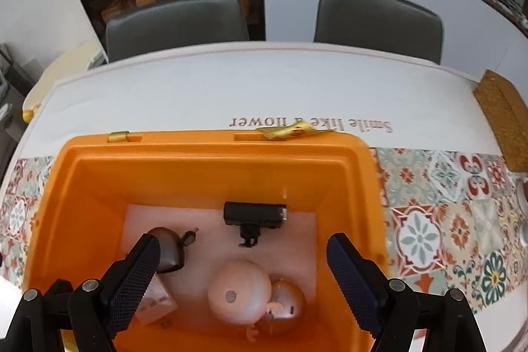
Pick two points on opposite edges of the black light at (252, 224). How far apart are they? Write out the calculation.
True span: about 6.3 cm
Opposite edges: (225, 224), (280, 226)
Span in the image = sqrt((280 - 225)^2 + (226 - 224)^2) = 55 px
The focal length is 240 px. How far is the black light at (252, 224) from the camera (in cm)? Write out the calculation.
Distance = focal length * true span / span in the image = 240 * 6.3 / 55 = 27.5 cm
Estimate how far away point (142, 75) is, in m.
0.476
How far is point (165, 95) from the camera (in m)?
0.430
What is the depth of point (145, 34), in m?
0.493
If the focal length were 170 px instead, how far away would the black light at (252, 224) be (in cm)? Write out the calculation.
Distance = focal length * true span / span in the image = 170 * 6.3 / 55 = 19.5 cm
